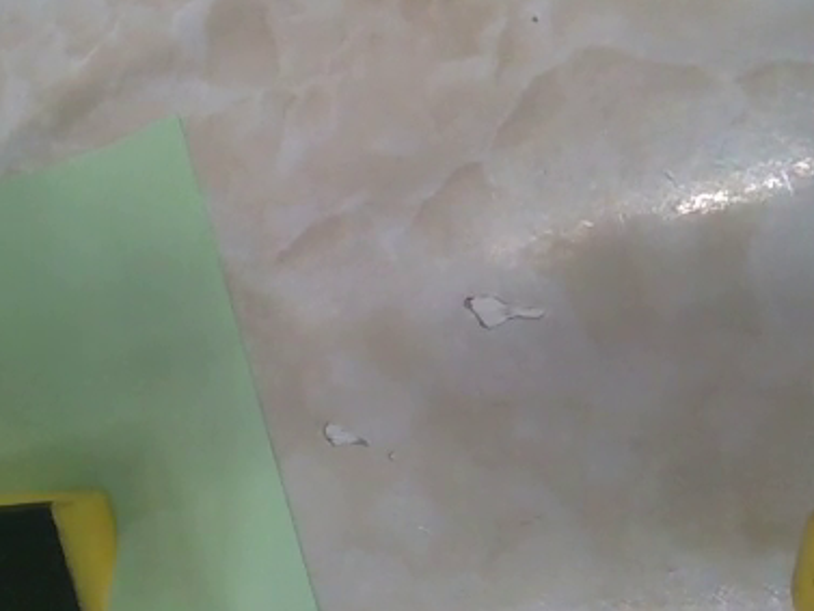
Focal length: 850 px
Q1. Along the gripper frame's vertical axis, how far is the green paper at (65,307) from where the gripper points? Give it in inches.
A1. 2.2 in down

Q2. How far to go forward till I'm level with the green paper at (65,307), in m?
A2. 0.146 m

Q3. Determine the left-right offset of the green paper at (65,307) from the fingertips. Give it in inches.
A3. 3.6 in left

